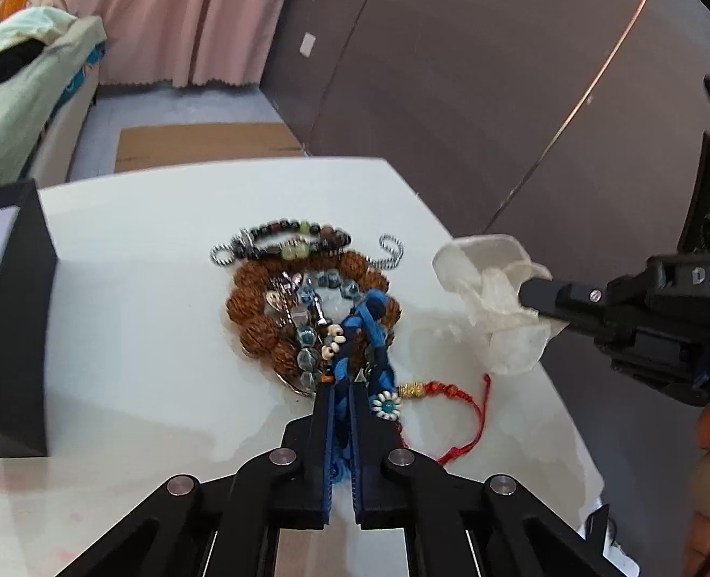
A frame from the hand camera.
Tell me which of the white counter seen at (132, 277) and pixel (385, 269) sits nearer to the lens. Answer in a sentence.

The white counter seen at (132, 277) and pixel (385, 269) differ in depth, and the closer of them is the white counter seen at (132, 277).

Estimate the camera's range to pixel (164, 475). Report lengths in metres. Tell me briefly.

The range from the camera to pixel (164, 475) is 0.10 metres.

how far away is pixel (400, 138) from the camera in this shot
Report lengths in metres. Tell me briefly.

Pixel (400, 138) has a depth from the camera of 0.77 metres.

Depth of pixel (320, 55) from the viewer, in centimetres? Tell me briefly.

In camera coordinates, pixel (320, 55) has a depth of 98 centimetres.

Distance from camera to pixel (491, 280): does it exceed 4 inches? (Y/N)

Y.

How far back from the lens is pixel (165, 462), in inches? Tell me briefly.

The distance from the camera to pixel (165, 462) is 4 inches.

